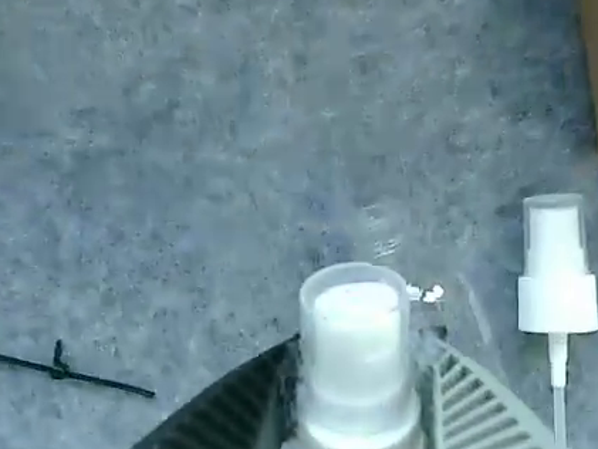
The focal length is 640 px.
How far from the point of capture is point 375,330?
11.0 centimetres

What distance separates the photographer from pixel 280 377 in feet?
0.39

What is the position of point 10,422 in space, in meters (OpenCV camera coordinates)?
(-0.099, 0.068, 0.222)

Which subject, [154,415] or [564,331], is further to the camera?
[154,415]

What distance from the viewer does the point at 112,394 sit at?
0.22 m

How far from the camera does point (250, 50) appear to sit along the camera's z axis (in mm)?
209

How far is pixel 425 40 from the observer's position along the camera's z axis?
20.1 centimetres

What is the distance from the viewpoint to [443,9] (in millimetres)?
200

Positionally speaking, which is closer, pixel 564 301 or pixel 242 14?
pixel 564 301

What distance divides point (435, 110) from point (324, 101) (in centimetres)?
3.5

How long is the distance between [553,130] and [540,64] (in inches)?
0.79

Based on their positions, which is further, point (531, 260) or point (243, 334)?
point (243, 334)

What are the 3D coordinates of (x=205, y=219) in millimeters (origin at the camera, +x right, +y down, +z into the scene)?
(-31, -2, 211)

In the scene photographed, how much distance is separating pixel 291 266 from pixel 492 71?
8.7 centimetres

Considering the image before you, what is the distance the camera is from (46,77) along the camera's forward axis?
0.22 meters

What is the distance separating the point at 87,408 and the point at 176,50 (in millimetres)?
122

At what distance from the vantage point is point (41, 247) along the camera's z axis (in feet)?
0.72

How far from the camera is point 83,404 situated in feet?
0.71

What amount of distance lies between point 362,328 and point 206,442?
3.2 centimetres

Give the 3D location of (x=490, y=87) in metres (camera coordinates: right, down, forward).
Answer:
(0.059, -0.042, 0.198)

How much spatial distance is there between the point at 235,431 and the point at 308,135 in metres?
0.12
